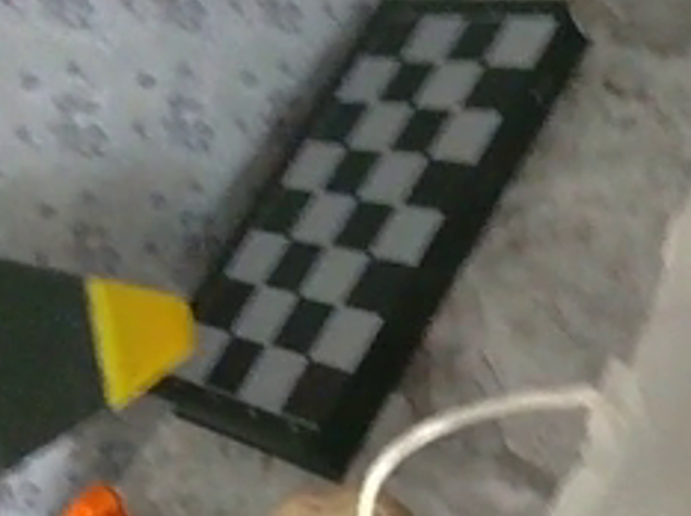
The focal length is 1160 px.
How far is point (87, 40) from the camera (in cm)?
77.9
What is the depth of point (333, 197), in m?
0.804
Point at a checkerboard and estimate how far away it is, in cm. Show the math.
Location: (333, 277)
Endpoints: (241, 437), (486, 0)
Apparent size = sqrt((486 - 241)^2 + (437 - 0)^2) = 501 px
Actual size ≈ 35.5 cm
Distance = focal length * actual size / apparent size = 1160 * 35.5 / 501 = 82.2 cm
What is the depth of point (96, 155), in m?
0.812
